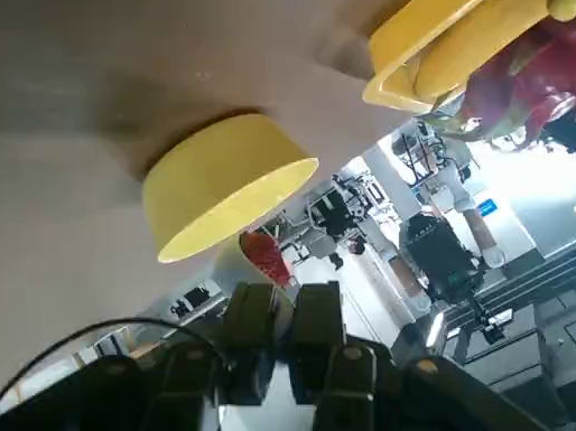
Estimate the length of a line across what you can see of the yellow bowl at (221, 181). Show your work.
Physical span ≈ 9.7 cm
Opposite edges: (148, 222), (290, 139)
Span in pixels = √((290 − 148)² + (222 − 139)²) = 164 px
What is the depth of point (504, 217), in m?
6.351
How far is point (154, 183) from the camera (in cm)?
24.9
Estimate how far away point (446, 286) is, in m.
2.077
